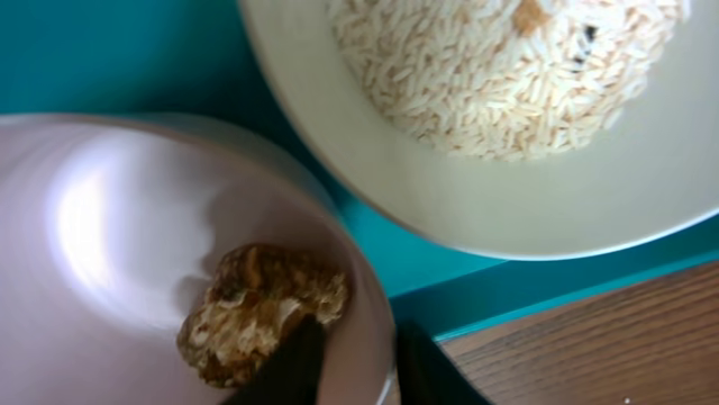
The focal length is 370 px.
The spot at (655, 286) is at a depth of 15.2 centimeters.
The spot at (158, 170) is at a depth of 10.4 centimeters.
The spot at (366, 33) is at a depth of 8.4 centimeters.
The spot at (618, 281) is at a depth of 12.8 centimeters.
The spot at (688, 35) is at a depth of 8.5 centimeters.
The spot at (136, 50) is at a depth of 9.8 centimeters.
